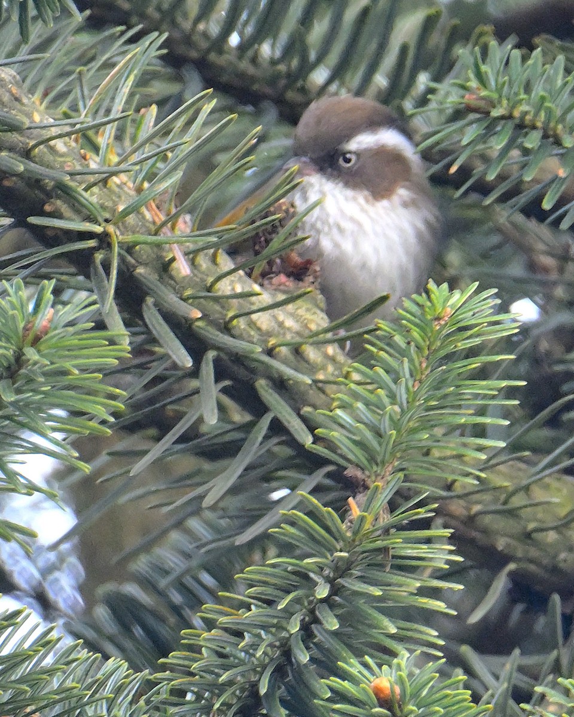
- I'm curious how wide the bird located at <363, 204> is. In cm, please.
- 5 centimetres
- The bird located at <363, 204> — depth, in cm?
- 30 centimetres
